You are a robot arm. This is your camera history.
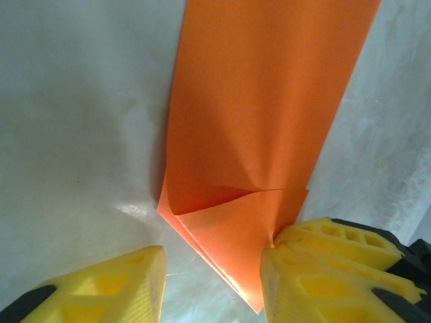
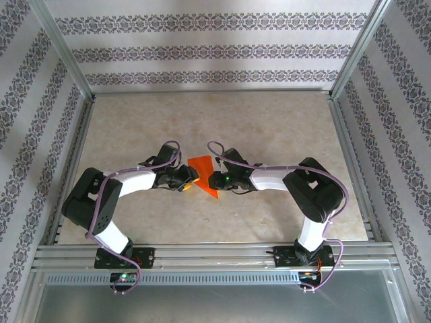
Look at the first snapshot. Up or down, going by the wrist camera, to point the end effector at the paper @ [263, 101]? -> up
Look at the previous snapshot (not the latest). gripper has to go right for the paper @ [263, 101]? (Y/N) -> Y.
